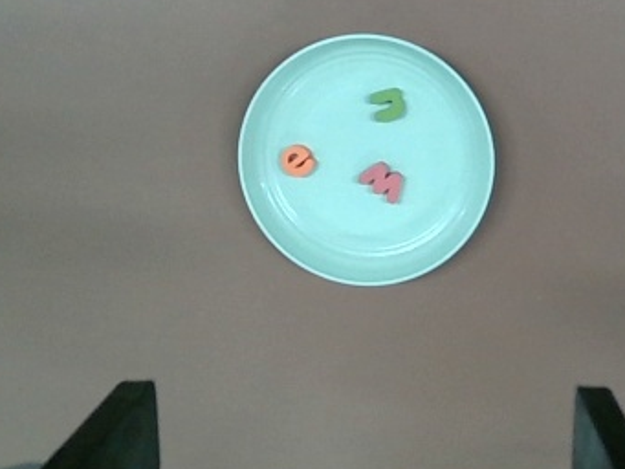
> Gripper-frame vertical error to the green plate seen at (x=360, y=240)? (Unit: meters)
down by 0.068 m
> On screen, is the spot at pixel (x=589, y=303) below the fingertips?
no
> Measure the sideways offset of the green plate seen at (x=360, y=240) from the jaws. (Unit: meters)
left by 0.033 m
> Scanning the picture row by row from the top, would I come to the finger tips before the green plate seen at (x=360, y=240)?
no
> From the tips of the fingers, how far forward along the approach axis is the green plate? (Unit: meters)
approximately 0.412 m
